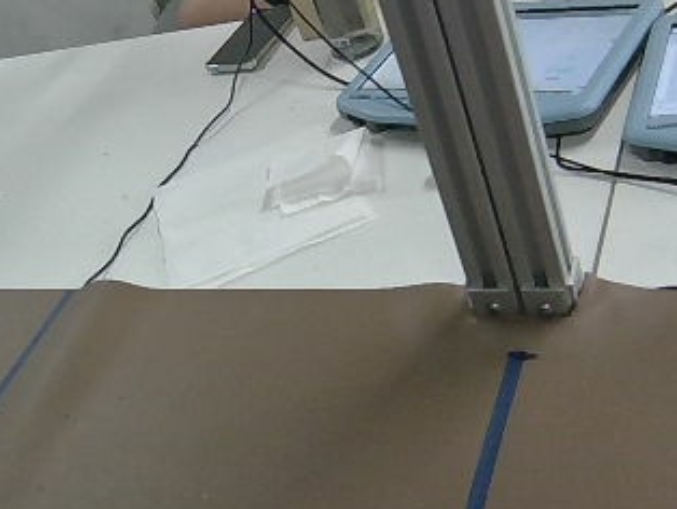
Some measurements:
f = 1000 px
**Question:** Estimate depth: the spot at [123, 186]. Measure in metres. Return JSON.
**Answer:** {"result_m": 1.184}

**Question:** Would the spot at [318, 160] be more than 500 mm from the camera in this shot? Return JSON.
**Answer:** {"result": true}

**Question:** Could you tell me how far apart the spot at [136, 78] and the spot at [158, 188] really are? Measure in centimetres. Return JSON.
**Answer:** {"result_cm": 34.0}

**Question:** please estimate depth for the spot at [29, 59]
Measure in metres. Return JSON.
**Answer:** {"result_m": 1.655}

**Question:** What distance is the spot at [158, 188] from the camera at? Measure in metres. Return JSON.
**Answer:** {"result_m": 1.154}

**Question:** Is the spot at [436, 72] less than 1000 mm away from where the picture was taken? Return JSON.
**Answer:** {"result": true}

